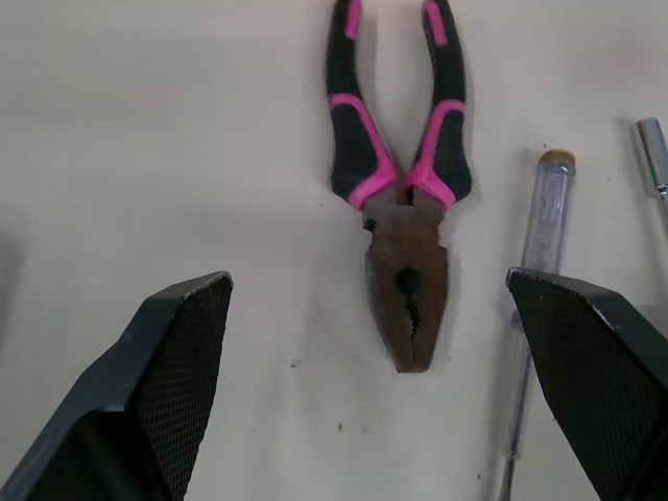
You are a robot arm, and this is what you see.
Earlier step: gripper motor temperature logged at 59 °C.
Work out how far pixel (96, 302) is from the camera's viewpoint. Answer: That's 0.127 meters.
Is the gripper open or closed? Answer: It is open
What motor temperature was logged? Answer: 59 °C
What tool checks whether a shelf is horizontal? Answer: A spirit level
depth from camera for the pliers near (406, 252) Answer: Roughly 0.127 meters.
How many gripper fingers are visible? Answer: There are two gripper fingers visible.
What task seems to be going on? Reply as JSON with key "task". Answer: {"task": "picking up the pliers"}
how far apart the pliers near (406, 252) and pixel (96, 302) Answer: About 0.098 meters.
